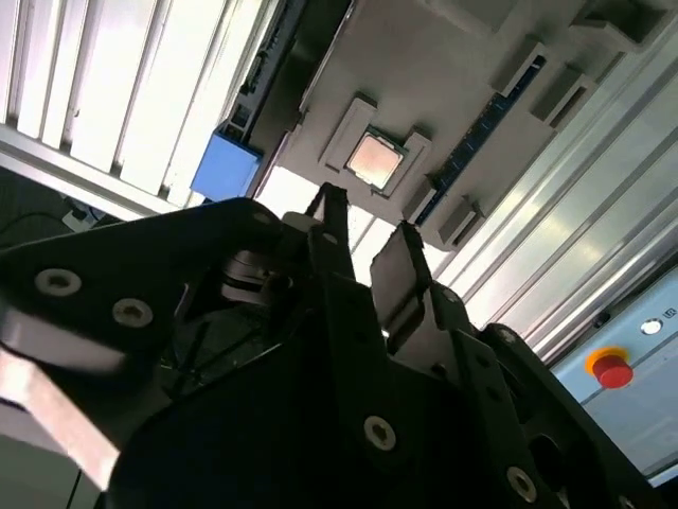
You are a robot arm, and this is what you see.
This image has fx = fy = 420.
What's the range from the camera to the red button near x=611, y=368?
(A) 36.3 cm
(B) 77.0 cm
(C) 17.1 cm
(A)
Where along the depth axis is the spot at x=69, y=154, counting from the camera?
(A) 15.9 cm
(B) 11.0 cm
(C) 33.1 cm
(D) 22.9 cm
(C)
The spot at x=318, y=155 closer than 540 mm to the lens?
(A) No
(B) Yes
(B)
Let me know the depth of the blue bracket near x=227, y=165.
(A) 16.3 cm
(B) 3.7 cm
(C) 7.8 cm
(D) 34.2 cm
(A)
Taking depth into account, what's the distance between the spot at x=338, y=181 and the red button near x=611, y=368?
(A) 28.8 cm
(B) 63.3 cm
(A)
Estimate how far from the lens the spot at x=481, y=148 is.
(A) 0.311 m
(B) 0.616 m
(A)
